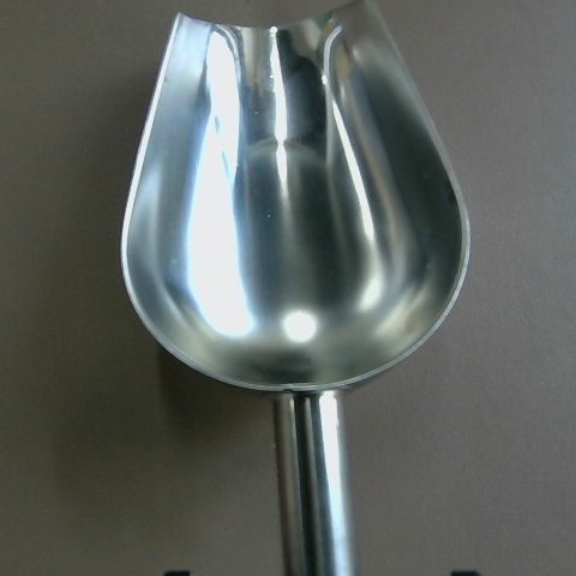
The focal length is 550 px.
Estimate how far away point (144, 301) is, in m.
0.152
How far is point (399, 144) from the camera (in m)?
0.174
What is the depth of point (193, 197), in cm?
17.8
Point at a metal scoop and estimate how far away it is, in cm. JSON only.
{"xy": [298, 234], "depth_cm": 18.2}
